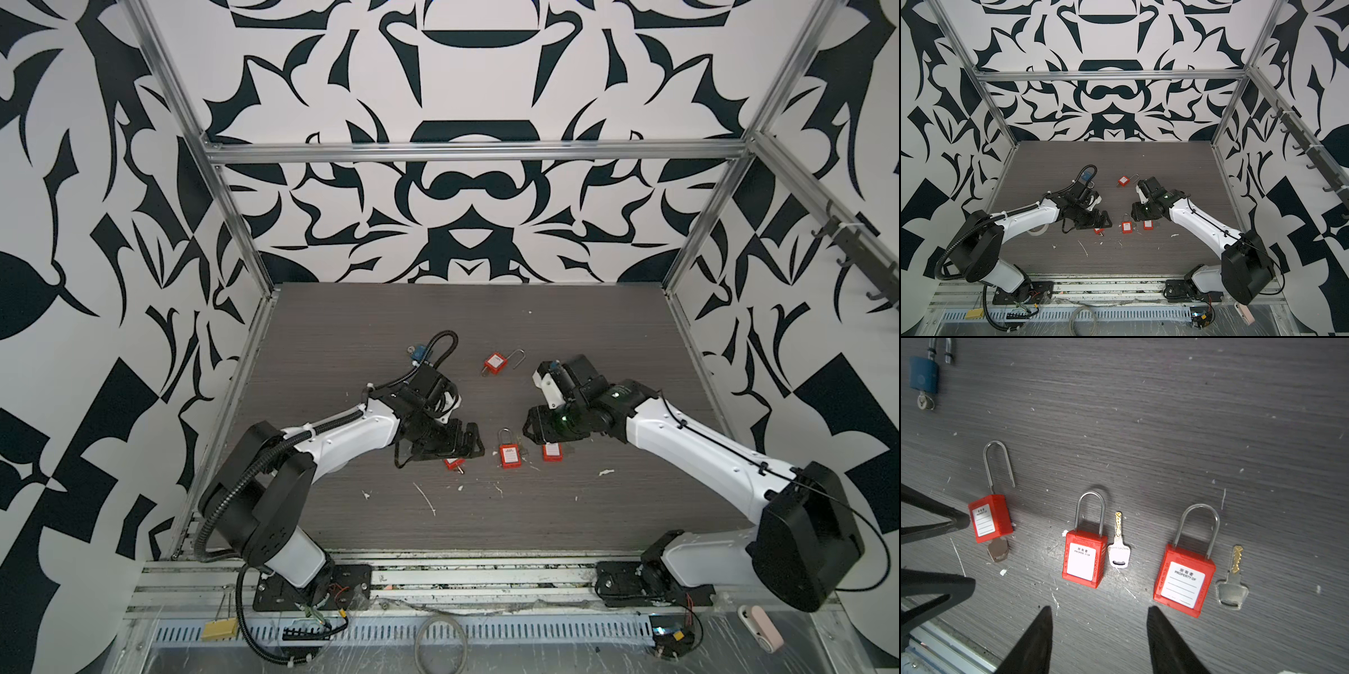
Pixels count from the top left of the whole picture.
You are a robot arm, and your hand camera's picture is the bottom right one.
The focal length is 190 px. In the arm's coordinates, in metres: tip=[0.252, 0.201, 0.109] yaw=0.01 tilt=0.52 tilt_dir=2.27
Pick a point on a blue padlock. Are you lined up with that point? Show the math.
Blue padlock: at (923, 376)
Going straight down, the gripper lands at: (1134, 554)
Gap right in the picture ≈ -0.256 m
Gap up in the picture ≈ 0.194 m
Picture right, in the arm's axes = (cos(yaw), sin(yaw)) = (cos(0.01), sin(0.01)) = (1.000, 0.010)
Picture up, in the arm's axes = (-sin(yaw), cos(yaw)) = (-0.010, 1.000)
Move = gap right × picture right + gap up × picture up = -0.256 × (1.000, 0.010) + 0.194 × (-0.010, 1.000) = (-0.258, 0.191) m
Goal = tip + move = (0.252, 0.201) + (-0.258, 0.191) = (-0.006, 0.392) m
Distance to move = √((-0.258)² + 0.191²) = 0.321 m
Lined up (within 0.02 m)? 0.321 ≥ 0.02, so no
